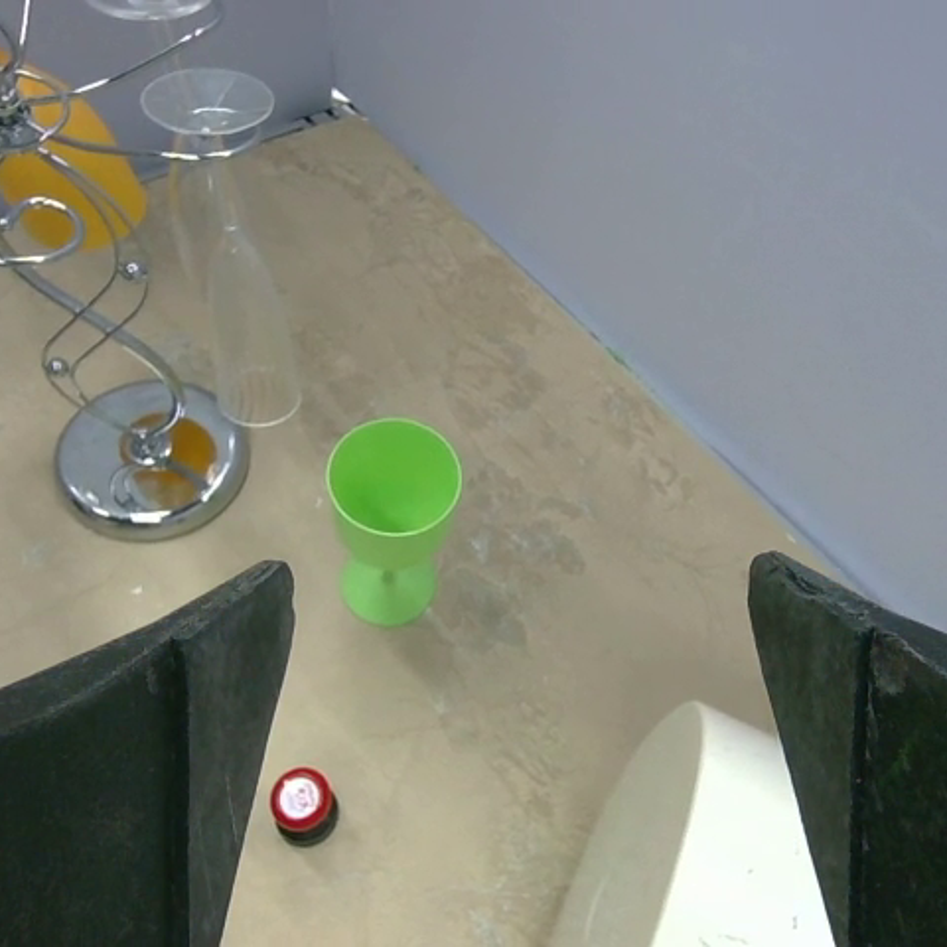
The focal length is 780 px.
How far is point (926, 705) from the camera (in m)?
0.09
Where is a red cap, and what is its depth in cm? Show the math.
Location: (300, 794)
Endpoints: (301, 768), (301, 831)
Span in pixels = 831 - 768 = 63 px
Real span ≈ 3.5 cm
Depth = focal length * real span / span in pixels = 780 * 3.5 / 63 = 43.3 cm
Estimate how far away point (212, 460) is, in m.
0.63
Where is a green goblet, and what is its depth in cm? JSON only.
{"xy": [393, 474], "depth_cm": 53.1}
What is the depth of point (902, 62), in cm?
47.4
